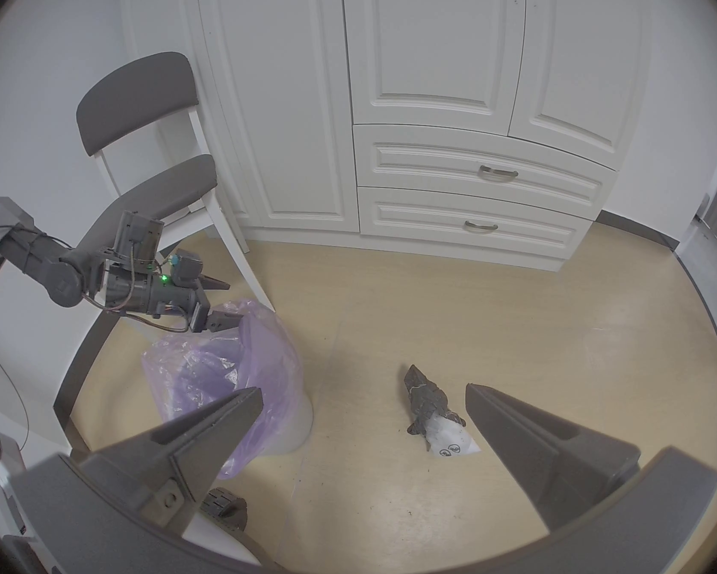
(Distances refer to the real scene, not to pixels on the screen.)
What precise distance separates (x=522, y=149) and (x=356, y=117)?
0.440 m

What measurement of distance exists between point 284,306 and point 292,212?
340 mm

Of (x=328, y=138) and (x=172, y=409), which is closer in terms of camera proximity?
(x=172, y=409)

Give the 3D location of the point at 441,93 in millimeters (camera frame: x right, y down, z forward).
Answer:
(193, -448, 389)

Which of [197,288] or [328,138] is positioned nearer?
[197,288]

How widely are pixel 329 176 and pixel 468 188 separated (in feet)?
1.343

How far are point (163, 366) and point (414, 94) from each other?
2.521ft

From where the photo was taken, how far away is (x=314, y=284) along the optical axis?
2.438 feet

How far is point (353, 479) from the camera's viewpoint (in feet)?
1.243

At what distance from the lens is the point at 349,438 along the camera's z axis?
0.437 metres

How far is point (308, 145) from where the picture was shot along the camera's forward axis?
1.821ft

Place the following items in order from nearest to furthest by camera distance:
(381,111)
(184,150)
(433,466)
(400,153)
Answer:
(433,466) < (381,111) < (400,153) < (184,150)

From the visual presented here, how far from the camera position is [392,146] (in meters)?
0.514

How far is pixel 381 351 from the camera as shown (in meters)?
0.575

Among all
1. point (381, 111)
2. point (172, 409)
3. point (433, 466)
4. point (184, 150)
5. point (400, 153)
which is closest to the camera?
point (172, 409)

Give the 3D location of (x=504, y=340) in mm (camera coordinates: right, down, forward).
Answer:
(423, 155, 560)

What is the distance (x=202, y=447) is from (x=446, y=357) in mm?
590

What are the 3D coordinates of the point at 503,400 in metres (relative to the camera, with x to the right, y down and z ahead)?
(0.053, 0.042, 0.067)

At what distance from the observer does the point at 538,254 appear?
655mm

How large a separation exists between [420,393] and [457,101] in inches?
25.68

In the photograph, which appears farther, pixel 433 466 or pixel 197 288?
pixel 433 466

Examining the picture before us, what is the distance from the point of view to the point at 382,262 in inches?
31.21

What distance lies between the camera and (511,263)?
726mm
